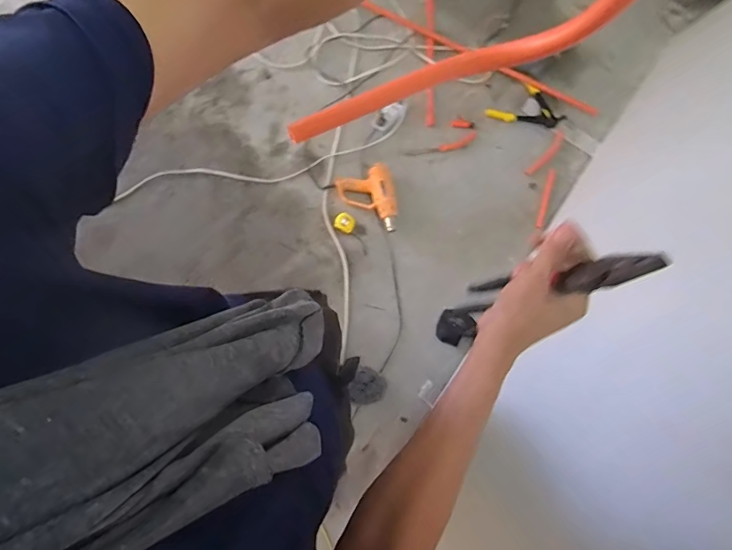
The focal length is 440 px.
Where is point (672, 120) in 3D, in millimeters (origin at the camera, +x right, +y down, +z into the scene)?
(973, -490, 1404)

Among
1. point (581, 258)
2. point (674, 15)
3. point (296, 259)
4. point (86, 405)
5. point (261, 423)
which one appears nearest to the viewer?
point (86, 405)

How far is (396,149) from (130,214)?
1.01 metres

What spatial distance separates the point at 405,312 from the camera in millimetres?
1567

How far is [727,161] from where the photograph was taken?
1.16 meters

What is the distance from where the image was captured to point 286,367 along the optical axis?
1.287 feet

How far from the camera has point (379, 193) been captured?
1586 millimetres

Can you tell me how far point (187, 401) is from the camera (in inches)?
9.33

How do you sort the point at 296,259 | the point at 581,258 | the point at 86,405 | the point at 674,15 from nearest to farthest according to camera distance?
the point at 86,405, the point at 581,258, the point at 296,259, the point at 674,15

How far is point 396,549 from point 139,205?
1.58 metres

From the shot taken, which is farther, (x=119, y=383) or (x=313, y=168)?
(x=313, y=168)

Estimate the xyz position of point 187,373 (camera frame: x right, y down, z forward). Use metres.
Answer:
(-0.097, 0.053, 0.241)

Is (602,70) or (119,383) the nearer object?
(119,383)

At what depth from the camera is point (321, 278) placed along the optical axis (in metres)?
1.59

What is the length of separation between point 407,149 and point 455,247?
42.2 cm

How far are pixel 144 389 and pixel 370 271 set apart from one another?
1401 mm

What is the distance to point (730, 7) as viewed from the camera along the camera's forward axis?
156.3 cm

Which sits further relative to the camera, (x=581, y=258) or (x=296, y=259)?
(x=296, y=259)

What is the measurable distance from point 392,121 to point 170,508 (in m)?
1.63

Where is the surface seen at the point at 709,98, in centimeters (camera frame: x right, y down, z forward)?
(102.2, -52.3, 131.8)

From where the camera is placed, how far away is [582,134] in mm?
1688

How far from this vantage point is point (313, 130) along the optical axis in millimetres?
443

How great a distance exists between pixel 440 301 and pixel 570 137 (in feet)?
2.71
